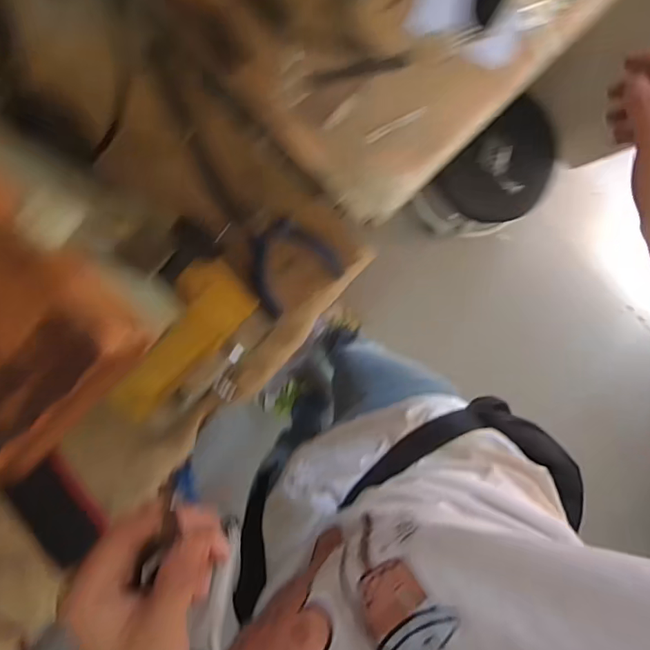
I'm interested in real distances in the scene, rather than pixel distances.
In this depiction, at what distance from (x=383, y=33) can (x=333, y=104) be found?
0.219 ft

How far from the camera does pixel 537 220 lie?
1148 millimetres

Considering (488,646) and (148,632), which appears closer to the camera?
(488,646)

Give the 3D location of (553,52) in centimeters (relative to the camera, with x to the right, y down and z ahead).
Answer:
(18.9, -22.5, 39.2)

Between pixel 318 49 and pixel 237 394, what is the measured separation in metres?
0.345

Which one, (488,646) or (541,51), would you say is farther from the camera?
(541,51)

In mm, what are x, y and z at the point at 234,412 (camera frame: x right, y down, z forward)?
(-233, 226, 1229)

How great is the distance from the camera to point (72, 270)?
0.224 metres

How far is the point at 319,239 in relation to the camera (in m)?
0.518

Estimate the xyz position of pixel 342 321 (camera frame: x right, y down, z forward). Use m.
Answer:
(0.045, -0.010, 1.202)

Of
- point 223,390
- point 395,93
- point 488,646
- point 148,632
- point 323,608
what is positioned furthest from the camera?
point 223,390

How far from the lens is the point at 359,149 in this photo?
0.392 m

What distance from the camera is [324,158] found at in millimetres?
390

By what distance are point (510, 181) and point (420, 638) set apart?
99.7cm

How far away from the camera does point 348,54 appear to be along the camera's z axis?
0.377 metres

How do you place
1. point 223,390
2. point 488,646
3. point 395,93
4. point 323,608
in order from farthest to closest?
point 223,390 > point 395,93 > point 323,608 > point 488,646

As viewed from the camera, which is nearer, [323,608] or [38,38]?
[323,608]

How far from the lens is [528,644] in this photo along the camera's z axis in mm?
177

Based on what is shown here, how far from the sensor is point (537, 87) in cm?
101.5

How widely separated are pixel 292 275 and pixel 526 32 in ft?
1.000

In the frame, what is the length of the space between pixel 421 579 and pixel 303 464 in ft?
0.784

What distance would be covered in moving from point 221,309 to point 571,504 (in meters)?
0.391

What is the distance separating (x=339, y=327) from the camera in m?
1.195
